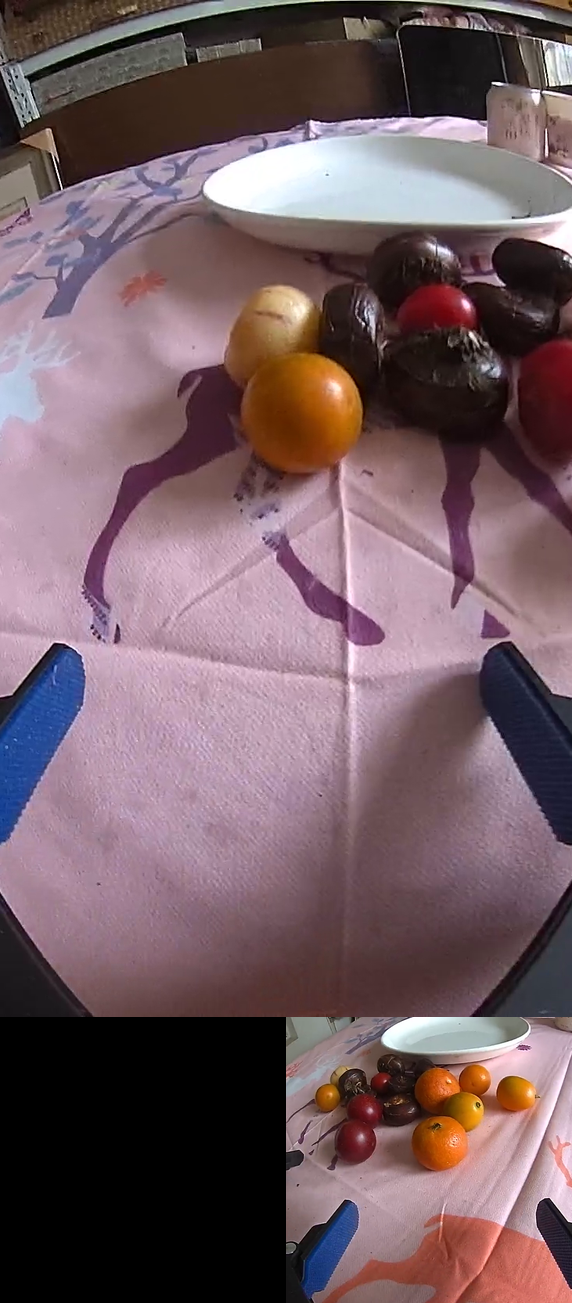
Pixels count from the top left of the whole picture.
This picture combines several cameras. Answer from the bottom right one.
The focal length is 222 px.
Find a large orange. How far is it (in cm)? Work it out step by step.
Pixel: (440, 1142)
Endpoints: (413, 1152), (466, 1134)
Apparent span = sqrt((466 - 413)^2 + (1152 - 1134)^2) = 56 px
True span: about 4.3 cm
Depth = focal length * true span / apparent span = 222 * 4.3 / 56 = 17.0 cm
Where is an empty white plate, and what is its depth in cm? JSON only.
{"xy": [458, 1038], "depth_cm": 37.2}
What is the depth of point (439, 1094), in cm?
20.8
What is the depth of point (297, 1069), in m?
0.413
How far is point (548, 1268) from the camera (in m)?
0.109
